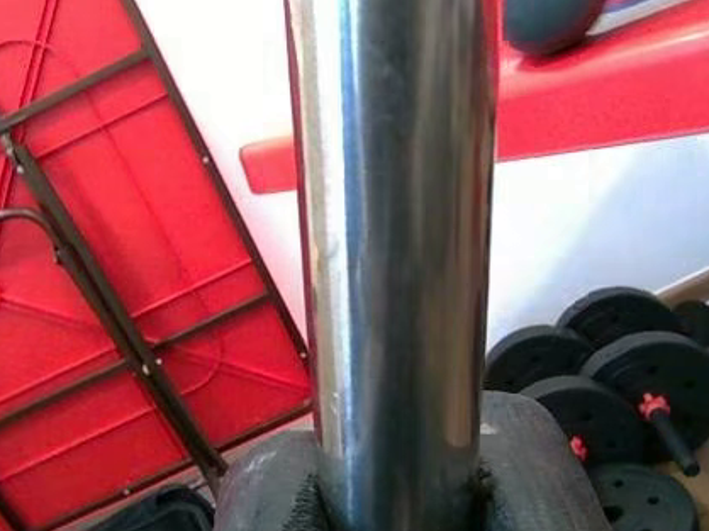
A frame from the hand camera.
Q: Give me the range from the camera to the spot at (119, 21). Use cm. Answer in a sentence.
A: The spot at (119, 21) is at a depth of 97.8 cm.
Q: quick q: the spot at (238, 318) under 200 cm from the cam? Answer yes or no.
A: yes
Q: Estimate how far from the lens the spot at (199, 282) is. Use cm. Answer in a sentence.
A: The spot at (199, 282) sits 109.9 cm from the camera.
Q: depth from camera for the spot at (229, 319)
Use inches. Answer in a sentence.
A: Seen from the camera, the spot at (229, 319) lies at a depth of 44.2 in.
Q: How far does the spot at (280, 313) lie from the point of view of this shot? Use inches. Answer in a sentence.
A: Seen from the camera, the spot at (280, 313) lies at a depth of 44.5 in.
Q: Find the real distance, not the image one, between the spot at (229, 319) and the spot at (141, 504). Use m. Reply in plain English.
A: Straight-line distance, the spot at (229, 319) to the spot at (141, 504): 0.334 m.
